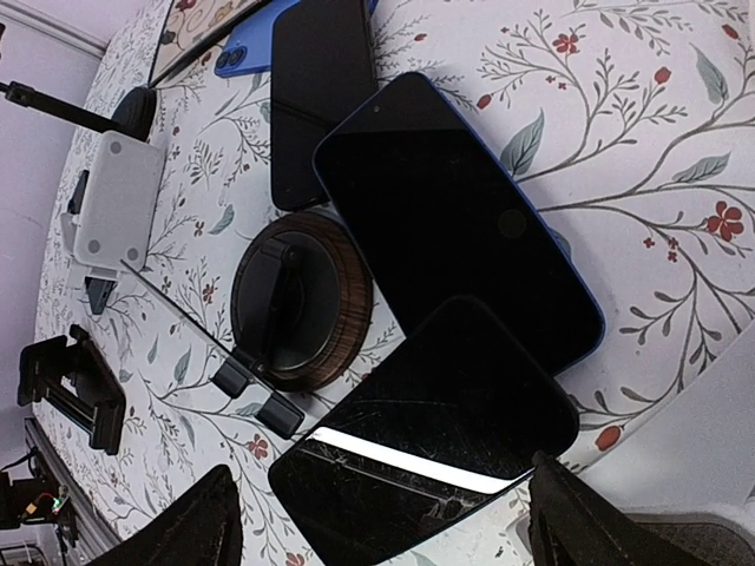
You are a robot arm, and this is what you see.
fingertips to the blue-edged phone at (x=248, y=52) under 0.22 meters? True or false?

false

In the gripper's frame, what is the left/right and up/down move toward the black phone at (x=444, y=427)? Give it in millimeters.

24 millimeters to the right and 25 millimeters down

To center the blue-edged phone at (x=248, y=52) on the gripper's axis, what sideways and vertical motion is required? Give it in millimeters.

99 millimeters to the left and 133 millimeters up

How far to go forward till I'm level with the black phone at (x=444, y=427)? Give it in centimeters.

4.5 centimeters

